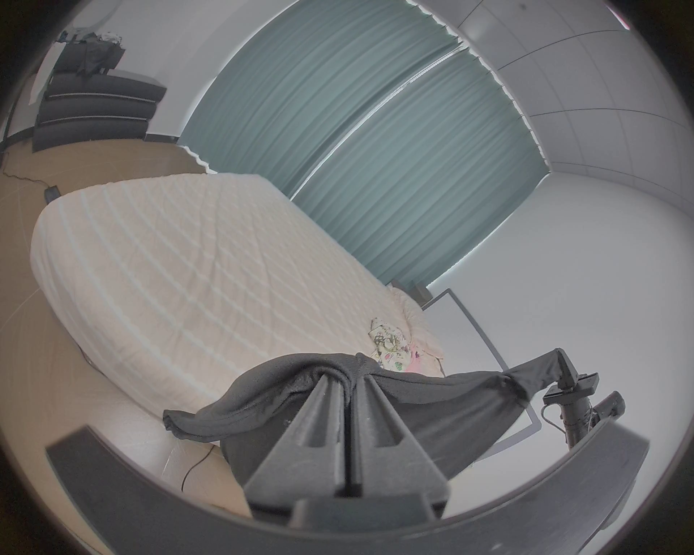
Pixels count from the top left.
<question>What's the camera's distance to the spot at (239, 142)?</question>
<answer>~146.1 cm.</answer>
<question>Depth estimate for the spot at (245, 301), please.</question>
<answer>~49.4 cm.</answer>
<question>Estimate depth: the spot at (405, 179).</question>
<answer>~162.4 cm.</answer>
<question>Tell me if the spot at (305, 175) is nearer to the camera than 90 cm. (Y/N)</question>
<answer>N.</answer>
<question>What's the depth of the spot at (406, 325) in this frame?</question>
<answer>~134.4 cm.</answer>
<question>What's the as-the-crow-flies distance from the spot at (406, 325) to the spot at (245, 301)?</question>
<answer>~116.1 cm.</answer>
